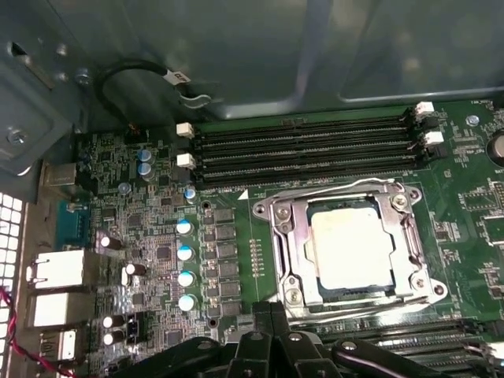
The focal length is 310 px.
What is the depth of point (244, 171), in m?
0.195
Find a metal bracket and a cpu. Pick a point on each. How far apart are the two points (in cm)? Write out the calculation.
Metal bracket: pixel (409, 261), depth ≈ 17.4 cm
Cpu: pixel (350, 248), depth ≈ 17.2 cm
Offset in the image plane ≈ 3.5 cm
Depth offset = 17.4 - 17.2 = 0.2 cm
Distance = √(offset in the image plane² + depth offset²) = √(3.5² + 0.2²) = 3.5 cm
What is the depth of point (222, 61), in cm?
16.0
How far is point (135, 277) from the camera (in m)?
0.176
